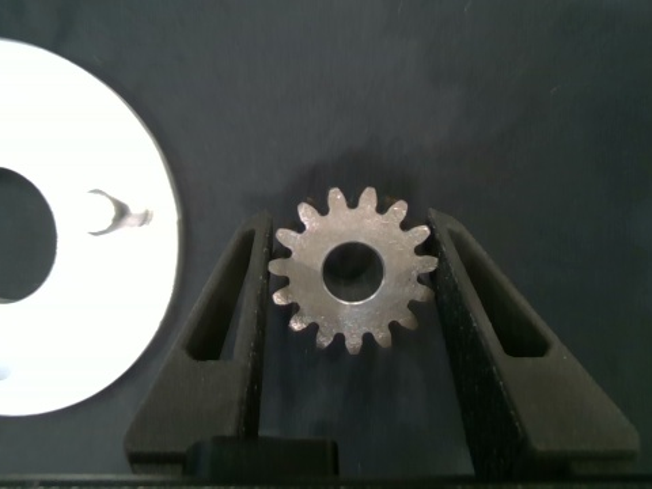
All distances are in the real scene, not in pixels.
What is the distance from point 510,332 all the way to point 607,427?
0.086 ft

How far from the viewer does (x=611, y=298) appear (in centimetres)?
15.8

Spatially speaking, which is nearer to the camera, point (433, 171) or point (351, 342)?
point (351, 342)

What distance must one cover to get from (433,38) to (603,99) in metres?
0.06

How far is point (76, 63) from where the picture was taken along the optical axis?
0.15 metres

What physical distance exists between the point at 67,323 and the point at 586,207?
18.9 cm

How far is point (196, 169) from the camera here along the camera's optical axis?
6.19 inches

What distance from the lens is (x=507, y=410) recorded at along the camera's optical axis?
0.07 m

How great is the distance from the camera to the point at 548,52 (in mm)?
150

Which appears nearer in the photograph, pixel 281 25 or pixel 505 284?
pixel 505 284

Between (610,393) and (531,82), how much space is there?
0.11 m

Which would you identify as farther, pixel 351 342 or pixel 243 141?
pixel 243 141

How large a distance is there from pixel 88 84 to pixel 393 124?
10.6cm

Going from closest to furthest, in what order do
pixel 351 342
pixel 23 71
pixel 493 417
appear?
pixel 493 417 → pixel 351 342 → pixel 23 71

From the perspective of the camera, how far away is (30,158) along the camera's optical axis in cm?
15.2

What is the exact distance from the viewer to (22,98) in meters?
0.15

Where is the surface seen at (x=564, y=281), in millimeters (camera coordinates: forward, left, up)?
(158, -83, -13)

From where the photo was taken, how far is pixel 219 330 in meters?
0.09

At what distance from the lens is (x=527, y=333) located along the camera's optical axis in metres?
0.09

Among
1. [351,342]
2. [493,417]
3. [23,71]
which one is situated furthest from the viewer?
[23,71]

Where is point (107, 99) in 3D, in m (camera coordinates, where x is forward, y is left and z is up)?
(0.149, 0.076, 0.050)

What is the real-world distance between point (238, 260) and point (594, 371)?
0.454ft

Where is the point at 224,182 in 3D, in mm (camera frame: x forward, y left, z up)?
(157, 37, 22)
